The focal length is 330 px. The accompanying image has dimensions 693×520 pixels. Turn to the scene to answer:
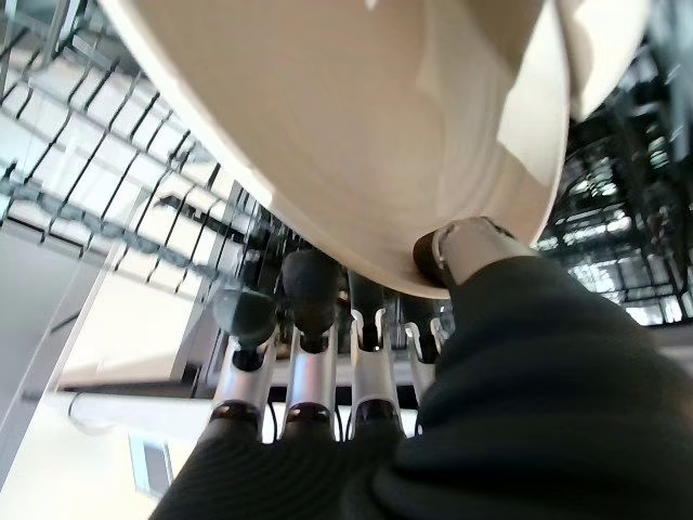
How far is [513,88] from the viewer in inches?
6.15

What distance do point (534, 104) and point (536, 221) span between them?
0.057m

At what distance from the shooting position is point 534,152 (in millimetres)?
159

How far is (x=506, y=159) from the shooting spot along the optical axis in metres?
0.158

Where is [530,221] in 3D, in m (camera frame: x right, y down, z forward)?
(0.084, -0.020, 0.152)

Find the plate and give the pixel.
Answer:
(357, 130)

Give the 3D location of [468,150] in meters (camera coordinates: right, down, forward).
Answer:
(0.057, -0.053, 0.153)

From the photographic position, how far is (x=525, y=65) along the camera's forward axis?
15.4cm

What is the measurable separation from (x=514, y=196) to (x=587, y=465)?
0.450 feet

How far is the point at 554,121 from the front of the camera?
6.23 inches

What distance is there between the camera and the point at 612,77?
0.501 ft

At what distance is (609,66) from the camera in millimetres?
152

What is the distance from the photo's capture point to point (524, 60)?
0.154m
